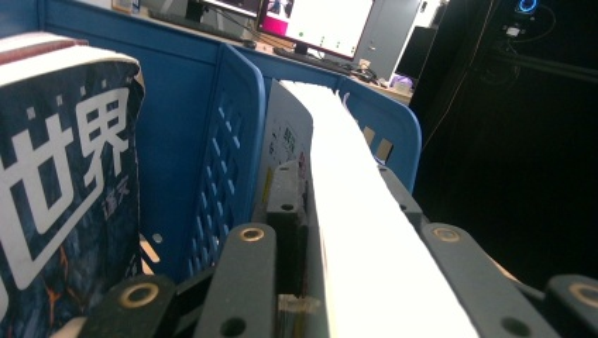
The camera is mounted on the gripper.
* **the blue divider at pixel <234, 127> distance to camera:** 13.7 cm
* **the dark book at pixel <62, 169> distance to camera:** 9.8 cm
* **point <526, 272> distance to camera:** 120.3 cm
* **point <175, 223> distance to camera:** 21.1 cm
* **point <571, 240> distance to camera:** 108.7 cm
